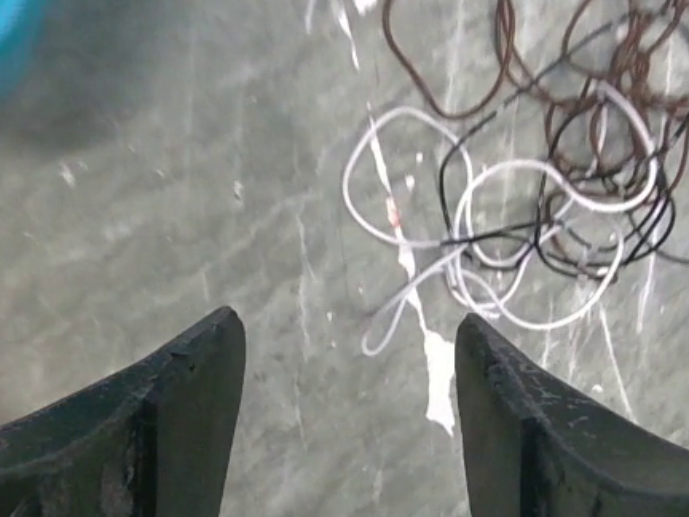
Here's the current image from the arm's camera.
Query: What is the distance between the camera and point (x=91, y=53)?
Result: 18.7 cm
Query: For point (x=649, y=5) and point (x=128, y=51), how much farther from the camera is the first?
Result: 7.6 cm
Query: Say how far point (x=125, y=59) is from point (x=649, y=5).
Result: 20.4 cm
Query: what depth is point (x=134, y=291) at
Result: 19.9 cm
Query: Which has the larger depth value, point (x=0, y=367) or point (x=606, y=201)?
Result: point (x=606, y=201)
Query: 39 cm: is point (x=125, y=59) farther than that from the camera?
Result: no
